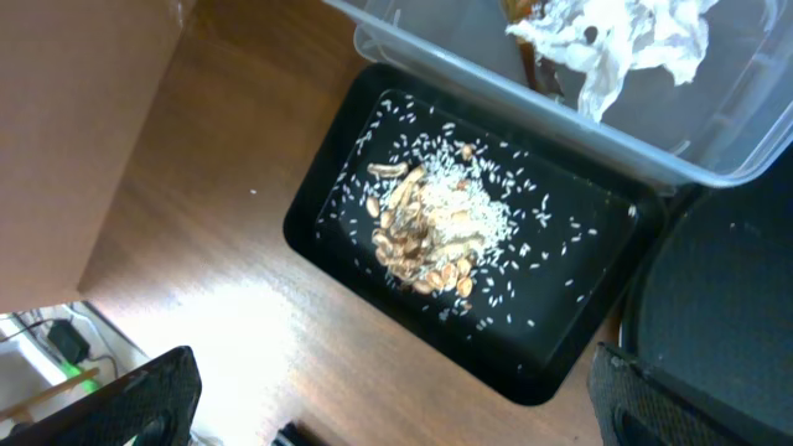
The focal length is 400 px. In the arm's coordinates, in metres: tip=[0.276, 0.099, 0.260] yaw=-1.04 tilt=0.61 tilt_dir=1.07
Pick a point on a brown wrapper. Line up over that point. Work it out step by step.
Brown wrapper: pixel (532, 69)
Where the gripper would land: (501, 280)
Offset right in the picture ≈ 0.028 m
Offset up in the picture ≈ 0.175 m
Picture right, in the arm's axes = (cos(yaw), sin(yaw)) = (cos(-1.04), sin(-1.04)) = (0.506, -0.862)
Picture up, in the arm's axes = (-sin(yaw), cos(yaw)) = (0.862, 0.506)
Move = offset right * picture right + offset up * picture up = 0.028 * (0.506, -0.862) + 0.175 * (0.862, 0.506) = (0.165, 0.064) m
Target = tip + move = (0.276, 0.099) + (0.165, 0.064) = (0.441, 0.163) m
Length of the move = sqrt(0.165^2 + 0.064^2) = 0.177 m
Lined up to begin with (within 0.02 m)? 0.177 >= 0.02, so no
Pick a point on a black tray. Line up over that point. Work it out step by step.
Black tray: pixel (335, 236)
Where the gripper would land: (501, 280)
Offset right in the picture ≈ -0.161 m
Offset up in the picture ≈ 0.039 m
Picture right, in the arm's axes = (cos(yaw), sin(yaw)) = (cos(-1.04), sin(-1.04)) = (0.506, -0.862)
Picture up, in the arm's axes = (-sin(yaw), cos(yaw)) = (0.862, 0.506)
Move = offset right * picture right + offset up * picture up = -0.161 * (0.506, -0.862) + 0.039 * (0.862, 0.506) = (-0.048, 0.159) m
Target = tip + move = (0.276, 0.099) + (-0.048, 0.159) = (0.228, 0.258) m
Length of the move = sqrt((-0.048)^2 + 0.159^2) = 0.166 m
Lined up to begin with (within 0.02 m)? 0.166 >= 0.02, so no
